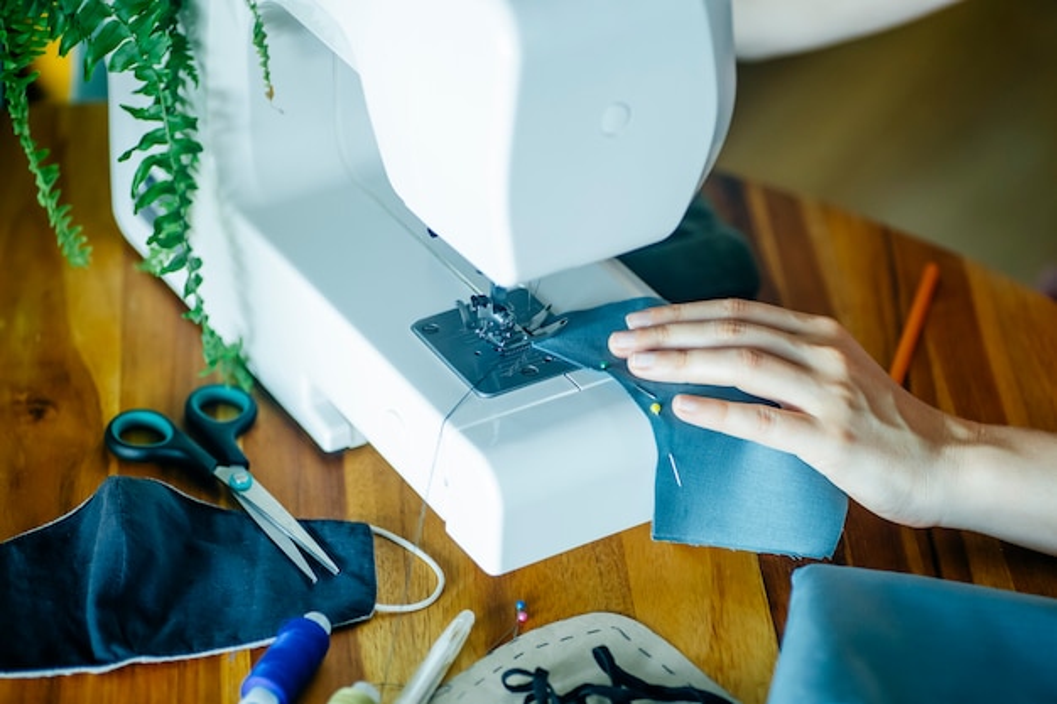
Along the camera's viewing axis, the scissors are 121.9cm out.
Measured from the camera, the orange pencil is 135.9cm away.
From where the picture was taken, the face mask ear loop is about 118.1cm away.
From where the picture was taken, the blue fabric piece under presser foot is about 115.4cm away.
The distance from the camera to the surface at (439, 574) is 117.1cm.
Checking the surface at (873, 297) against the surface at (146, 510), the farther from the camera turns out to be the surface at (873, 297).
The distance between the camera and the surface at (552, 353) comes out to 117.0cm.
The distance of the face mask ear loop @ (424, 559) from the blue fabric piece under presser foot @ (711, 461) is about 15.5cm.
